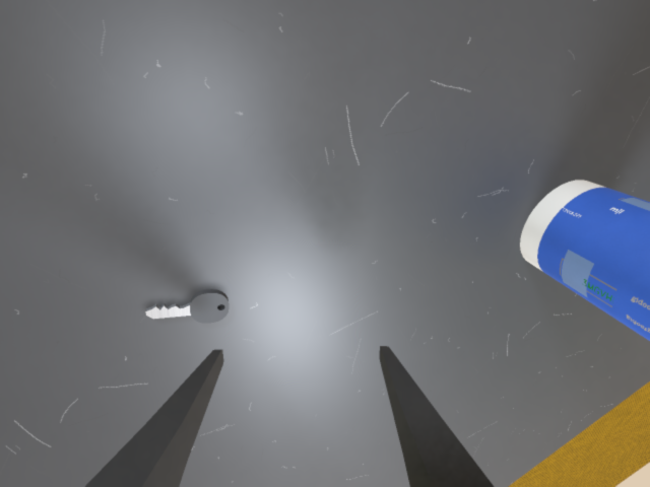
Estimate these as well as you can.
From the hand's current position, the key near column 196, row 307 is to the left.
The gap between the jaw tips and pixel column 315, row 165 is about 0.094 m.
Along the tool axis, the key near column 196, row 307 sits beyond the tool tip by 0.014 m.
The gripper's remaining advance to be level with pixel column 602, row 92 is 0.062 m.
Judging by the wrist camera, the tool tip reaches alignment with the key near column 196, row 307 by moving up.
